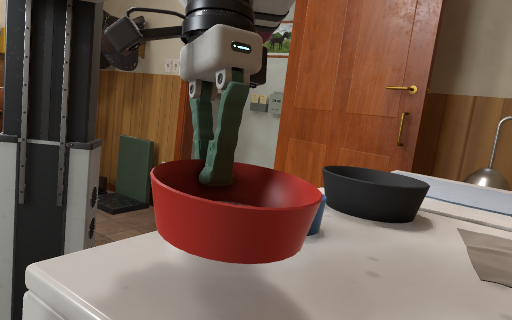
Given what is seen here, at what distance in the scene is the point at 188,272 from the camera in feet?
1.02

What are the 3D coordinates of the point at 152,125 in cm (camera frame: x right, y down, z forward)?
(-96.2, -32.1, 330.9)

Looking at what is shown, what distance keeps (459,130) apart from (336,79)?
28.63 inches

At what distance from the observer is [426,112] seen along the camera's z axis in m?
2.02

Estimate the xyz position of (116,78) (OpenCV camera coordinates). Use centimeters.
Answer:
(-140.2, -81.9, 357.9)

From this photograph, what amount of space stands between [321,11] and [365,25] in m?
0.35

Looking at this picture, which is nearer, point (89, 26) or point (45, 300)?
point (45, 300)

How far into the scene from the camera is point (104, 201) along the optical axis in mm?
3141

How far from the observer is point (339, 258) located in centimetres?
38.6

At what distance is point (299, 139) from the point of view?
2.34 m

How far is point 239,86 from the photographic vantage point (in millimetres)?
289

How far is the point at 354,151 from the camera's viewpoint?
2.03 meters

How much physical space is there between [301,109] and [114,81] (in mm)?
2195

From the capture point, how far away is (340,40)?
82.82 inches

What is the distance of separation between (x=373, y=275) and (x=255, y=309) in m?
0.15

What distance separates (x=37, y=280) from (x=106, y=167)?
12.242 feet

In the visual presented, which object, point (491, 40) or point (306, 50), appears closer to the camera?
point (491, 40)

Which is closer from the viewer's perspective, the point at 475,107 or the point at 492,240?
the point at 492,240

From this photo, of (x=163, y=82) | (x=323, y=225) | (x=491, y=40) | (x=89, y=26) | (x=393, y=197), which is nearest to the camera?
(x=323, y=225)

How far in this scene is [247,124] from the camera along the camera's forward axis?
4074mm

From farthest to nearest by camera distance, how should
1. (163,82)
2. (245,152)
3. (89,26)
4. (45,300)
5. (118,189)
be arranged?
1. (245,152)
2. (118,189)
3. (163,82)
4. (89,26)
5. (45,300)

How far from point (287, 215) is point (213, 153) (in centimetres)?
11.0

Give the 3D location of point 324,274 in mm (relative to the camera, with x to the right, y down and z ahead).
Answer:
(66, 110, 342)
